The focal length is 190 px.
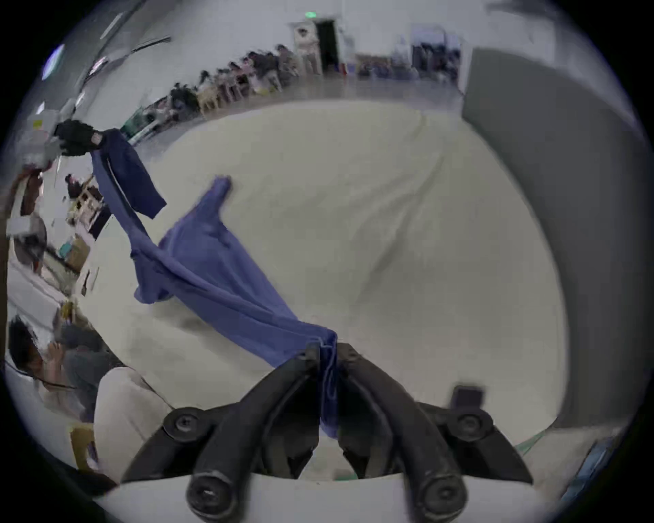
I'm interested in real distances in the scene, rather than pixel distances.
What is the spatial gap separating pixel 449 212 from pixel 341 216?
0.858ft

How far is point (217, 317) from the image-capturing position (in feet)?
1.01

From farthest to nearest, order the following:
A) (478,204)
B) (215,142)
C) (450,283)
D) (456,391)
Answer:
(215,142) → (478,204) → (450,283) → (456,391)

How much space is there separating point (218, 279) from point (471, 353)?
0.49m

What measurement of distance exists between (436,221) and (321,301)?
0.997 ft

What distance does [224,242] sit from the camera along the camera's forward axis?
36.7 centimetres

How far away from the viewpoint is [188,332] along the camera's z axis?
30.2 centimetres

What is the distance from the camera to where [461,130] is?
62.6 centimetres

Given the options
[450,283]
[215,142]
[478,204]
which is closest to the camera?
[450,283]

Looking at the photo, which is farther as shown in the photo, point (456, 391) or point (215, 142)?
point (215, 142)

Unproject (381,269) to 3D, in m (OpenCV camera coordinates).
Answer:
(0.099, 0.015, 0.340)

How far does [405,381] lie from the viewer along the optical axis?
0.25 m

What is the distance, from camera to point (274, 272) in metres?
0.36

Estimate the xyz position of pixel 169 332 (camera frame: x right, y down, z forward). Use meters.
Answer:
(-0.335, 0.150, 0.305)

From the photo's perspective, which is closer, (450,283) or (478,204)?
(450,283)

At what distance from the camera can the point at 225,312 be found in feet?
1.02

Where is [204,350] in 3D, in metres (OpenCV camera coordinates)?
(-0.223, 0.163, 0.284)

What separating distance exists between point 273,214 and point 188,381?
401 millimetres

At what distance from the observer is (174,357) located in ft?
0.92

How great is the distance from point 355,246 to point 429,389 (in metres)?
0.29

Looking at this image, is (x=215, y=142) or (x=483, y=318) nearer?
(x=483, y=318)

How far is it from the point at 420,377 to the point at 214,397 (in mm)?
351

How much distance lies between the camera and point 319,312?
1.026 feet
